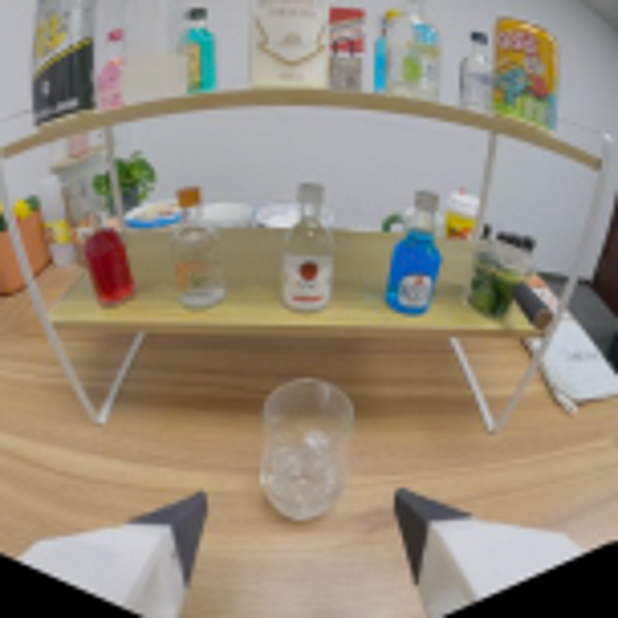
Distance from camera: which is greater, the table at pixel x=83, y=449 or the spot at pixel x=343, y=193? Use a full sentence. Of the pair the table at pixel x=83, y=449 and the spot at pixel x=343, y=193, the one farther out is the spot at pixel x=343, y=193.
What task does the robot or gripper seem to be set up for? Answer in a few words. Mixing a drink
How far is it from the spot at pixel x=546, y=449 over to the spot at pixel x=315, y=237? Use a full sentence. A string stretched from the spot at pixel x=546, y=449 to the spot at pixel x=315, y=237 would measure 38.0 centimetres.
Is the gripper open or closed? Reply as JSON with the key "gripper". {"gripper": "open"}
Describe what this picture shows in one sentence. A two-pronged gripper faces a clear glass on a wooden table, with a two-tier shelf of colourful bottles and other items behind it.
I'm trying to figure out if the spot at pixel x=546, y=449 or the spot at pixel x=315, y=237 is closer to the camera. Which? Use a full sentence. For the spot at pixel x=546, y=449 versus the spot at pixel x=315, y=237, closer to the camera is the spot at pixel x=315, y=237.
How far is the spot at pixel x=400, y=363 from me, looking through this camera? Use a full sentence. Looking through the camera, the spot at pixel x=400, y=363 is about 47.1 centimetres away.
